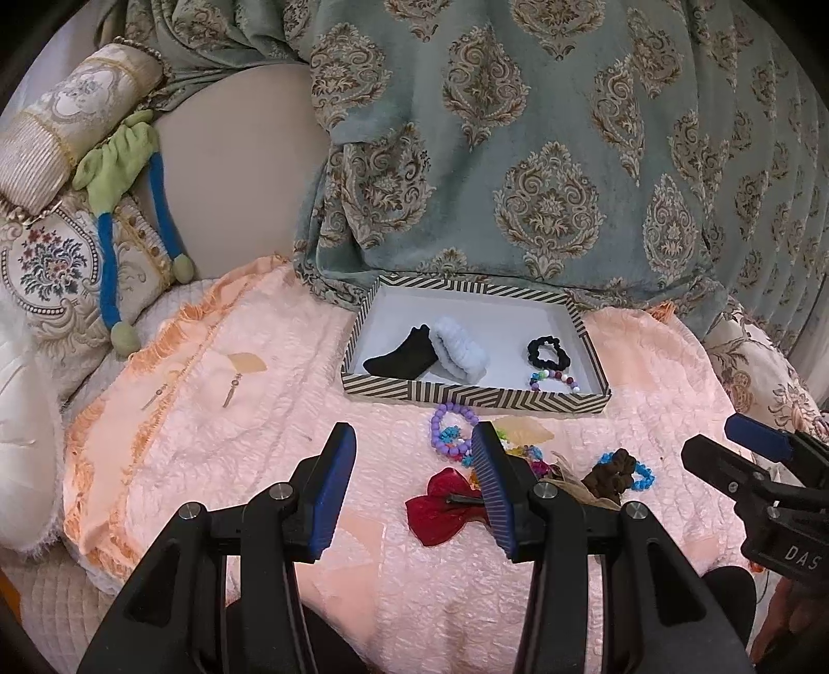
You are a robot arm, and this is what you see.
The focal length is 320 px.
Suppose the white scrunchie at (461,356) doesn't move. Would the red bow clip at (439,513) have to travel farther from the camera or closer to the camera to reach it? farther
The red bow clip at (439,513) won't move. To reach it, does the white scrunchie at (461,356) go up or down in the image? down
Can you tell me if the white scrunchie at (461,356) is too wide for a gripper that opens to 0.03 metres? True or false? true
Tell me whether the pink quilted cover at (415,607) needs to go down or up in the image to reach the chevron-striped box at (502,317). up
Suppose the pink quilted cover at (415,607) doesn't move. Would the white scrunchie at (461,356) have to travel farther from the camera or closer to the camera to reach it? closer
